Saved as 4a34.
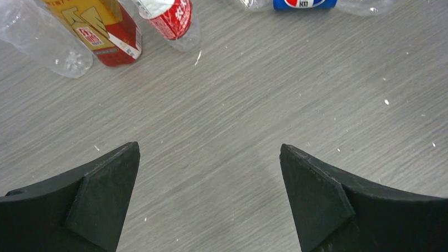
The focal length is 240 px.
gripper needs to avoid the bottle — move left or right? Right.
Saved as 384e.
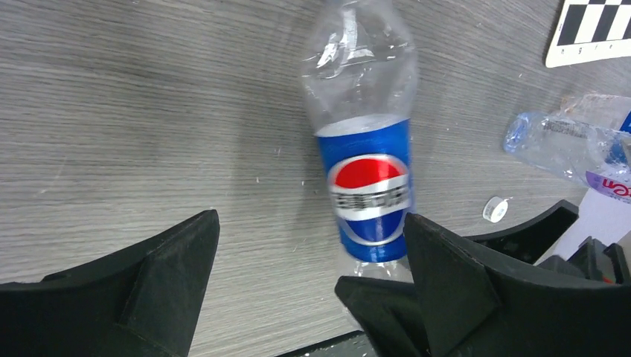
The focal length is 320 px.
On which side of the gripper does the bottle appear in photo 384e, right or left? Right.
